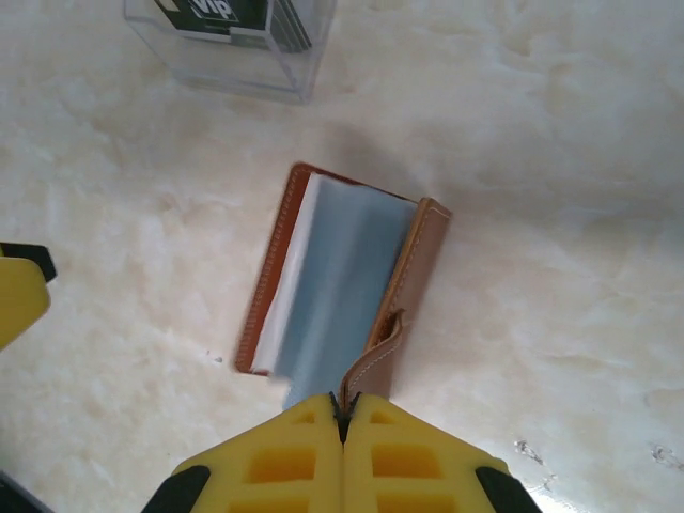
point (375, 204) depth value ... 17.1 cm
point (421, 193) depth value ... 21.1 cm
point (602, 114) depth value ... 17.8 cm
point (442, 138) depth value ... 20.6 cm
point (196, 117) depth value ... 27.1 cm
